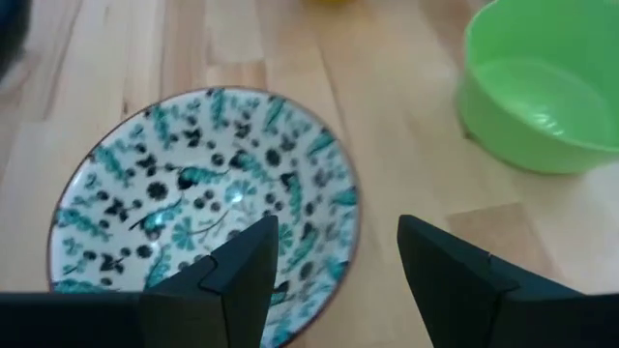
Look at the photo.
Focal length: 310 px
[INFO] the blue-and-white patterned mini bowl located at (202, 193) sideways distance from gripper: 70 millimetres left.
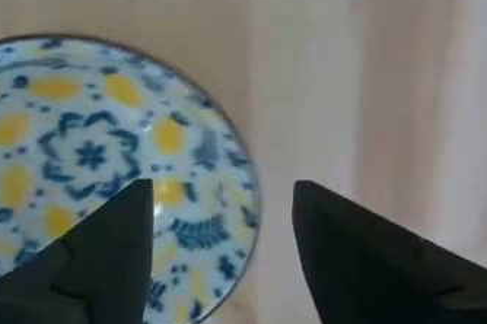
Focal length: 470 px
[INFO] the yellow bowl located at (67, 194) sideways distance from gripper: 56 millimetres left.
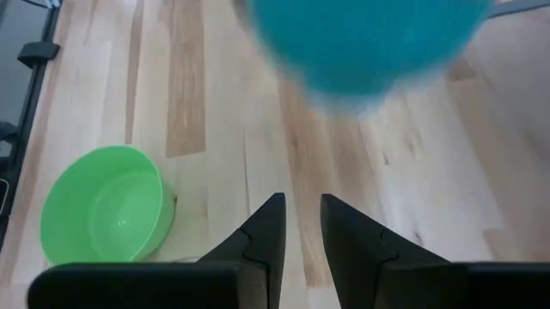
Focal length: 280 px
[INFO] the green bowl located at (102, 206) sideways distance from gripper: 193 millimetres left.
